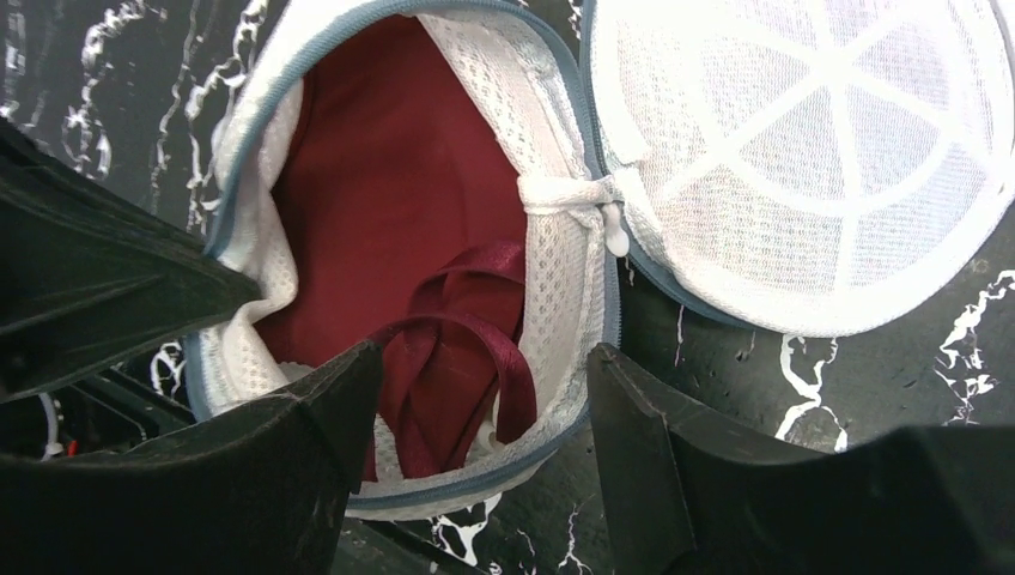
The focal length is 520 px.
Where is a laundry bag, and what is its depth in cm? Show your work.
Pixel: (368, 152)
Opposite edges: (218, 259), (967, 259)
Span in pixels = 967 - 218 = 749 px
Actual span: about 26.7 cm
Distance from the camera = focal length * actual span / span in pixels = 520 * 26.7 / 749 = 18.5 cm
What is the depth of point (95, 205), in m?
0.17
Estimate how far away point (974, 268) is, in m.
0.18
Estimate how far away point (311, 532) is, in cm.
9.6
